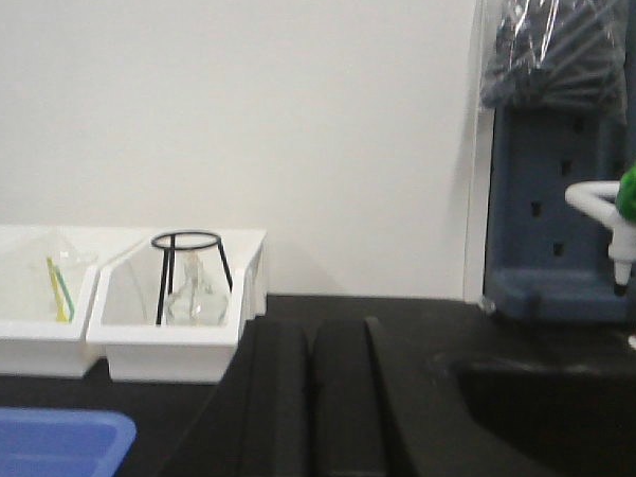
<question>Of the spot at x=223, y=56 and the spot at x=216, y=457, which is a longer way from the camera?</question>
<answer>I think the spot at x=223, y=56.</answer>
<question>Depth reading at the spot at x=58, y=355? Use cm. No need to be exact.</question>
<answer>Maybe 56 centimeters.</answer>
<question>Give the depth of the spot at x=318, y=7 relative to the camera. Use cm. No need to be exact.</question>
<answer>Looks like 72 centimeters.</answer>
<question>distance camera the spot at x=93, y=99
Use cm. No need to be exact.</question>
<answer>77 centimeters.</answer>
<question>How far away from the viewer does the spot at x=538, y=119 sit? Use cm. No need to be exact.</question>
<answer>Roughly 71 centimeters from the viewpoint.</answer>
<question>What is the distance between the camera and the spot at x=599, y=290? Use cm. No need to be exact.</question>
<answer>I'd say 69 centimeters.</answer>
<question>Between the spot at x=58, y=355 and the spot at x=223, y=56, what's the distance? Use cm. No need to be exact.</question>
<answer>It's about 45 centimeters.</answer>
